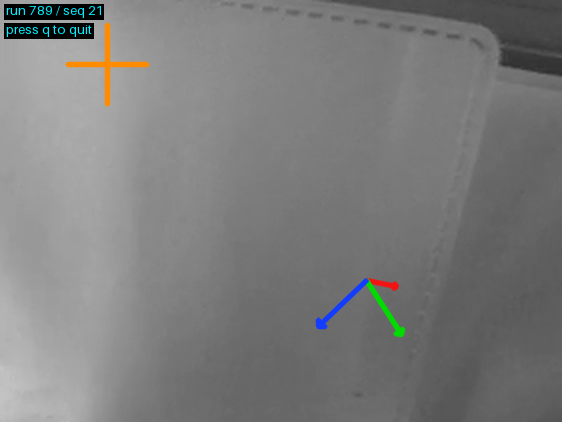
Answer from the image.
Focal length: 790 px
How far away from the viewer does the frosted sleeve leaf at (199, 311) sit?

approximately 0.10 m

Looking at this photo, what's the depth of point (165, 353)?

approximately 0.10 m

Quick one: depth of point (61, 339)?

approximately 0.11 m

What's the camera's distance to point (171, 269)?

approximately 0.10 m

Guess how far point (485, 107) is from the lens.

approximately 0.10 m

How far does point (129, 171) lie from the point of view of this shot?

approximately 0.10 m

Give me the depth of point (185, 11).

approximately 0.10 m

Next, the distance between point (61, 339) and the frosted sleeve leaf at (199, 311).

approximately 0.02 m

